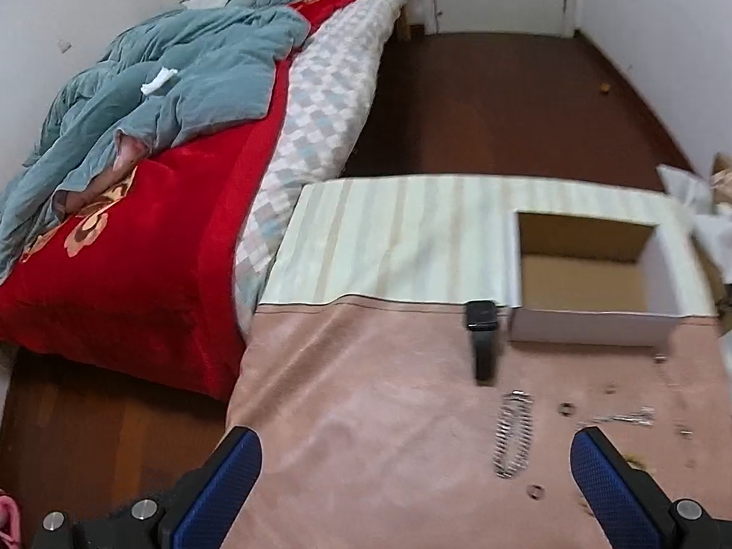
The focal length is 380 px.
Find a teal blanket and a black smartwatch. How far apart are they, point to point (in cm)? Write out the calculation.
Teal blanket: pixel (225, 53), depth ≈ 57.8 cm
Black smartwatch: pixel (480, 314), depth ≈ 35.4 cm
Offset in the image plane ≈ 72.6 cm
Depth offset = 57.8 - 35.4 = 22.4 cm
Distance = sqrt(offset in the image plane^2 + depth offset^2) = sqrt(72.6^2 + 22.4^2) = 76.0 cm
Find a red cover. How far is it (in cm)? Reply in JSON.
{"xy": [129, 288], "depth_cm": 44.6}
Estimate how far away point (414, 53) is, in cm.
169.1
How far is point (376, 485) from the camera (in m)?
0.329
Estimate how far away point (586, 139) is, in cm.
121.4
